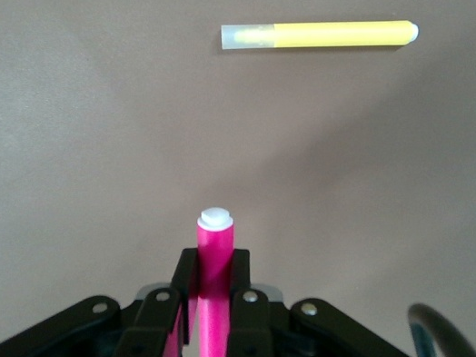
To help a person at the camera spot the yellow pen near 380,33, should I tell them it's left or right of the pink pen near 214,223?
Right
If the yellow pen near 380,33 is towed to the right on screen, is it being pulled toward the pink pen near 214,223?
No
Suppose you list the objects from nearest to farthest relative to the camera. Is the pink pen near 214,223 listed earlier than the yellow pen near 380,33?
Yes
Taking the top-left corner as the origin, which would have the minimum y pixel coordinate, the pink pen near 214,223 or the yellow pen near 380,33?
The yellow pen
